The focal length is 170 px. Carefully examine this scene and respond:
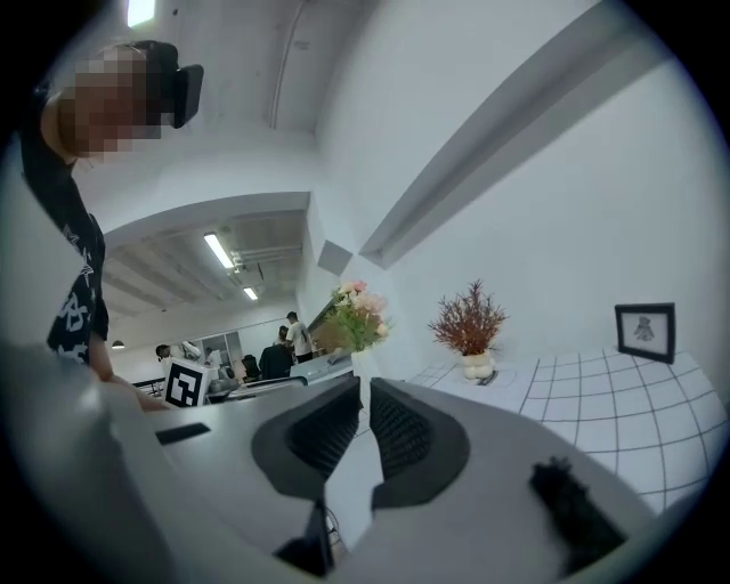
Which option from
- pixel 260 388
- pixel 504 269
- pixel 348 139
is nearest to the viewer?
pixel 260 388

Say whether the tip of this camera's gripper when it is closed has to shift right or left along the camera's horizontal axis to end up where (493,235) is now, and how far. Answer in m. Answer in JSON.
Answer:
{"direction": "right", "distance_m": 0.458}

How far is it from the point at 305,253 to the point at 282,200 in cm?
193.8

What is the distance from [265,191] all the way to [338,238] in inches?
28.54

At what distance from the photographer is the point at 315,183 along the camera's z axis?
1206 mm

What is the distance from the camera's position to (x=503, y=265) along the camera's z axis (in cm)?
51.1

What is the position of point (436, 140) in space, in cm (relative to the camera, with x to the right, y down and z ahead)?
(23.5, -51.9, 45.3)

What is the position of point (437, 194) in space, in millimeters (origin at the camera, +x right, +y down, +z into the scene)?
(313, -438, 680)

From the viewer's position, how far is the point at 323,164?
1.382 m

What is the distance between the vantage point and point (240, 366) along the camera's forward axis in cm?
417.9

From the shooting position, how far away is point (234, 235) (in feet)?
8.201

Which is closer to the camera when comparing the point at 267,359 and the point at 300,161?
the point at 300,161

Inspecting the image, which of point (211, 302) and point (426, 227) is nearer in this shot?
point (426, 227)

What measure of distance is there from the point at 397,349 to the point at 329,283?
4.294 ft

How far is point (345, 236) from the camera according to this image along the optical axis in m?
1.134

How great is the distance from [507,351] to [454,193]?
0.667 meters

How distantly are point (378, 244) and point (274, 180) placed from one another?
1014mm

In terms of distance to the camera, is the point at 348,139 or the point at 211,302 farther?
the point at 211,302

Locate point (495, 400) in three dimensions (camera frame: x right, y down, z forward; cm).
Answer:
(30.0, 25.5, 30.7)

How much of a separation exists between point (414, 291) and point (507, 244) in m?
0.537

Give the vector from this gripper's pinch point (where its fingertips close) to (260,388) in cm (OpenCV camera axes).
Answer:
(-12.5, 6.6, 6.9)

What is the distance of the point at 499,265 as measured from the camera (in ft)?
1.726

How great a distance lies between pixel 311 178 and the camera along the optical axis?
129.4 centimetres

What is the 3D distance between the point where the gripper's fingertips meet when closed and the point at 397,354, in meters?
0.994

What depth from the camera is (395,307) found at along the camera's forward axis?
43.38 inches

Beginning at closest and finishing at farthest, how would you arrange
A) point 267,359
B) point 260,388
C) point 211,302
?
point 260,388, point 267,359, point 211,302

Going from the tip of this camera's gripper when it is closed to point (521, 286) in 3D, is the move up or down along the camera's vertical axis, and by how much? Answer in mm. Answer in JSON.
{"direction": "up", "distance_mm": 71}
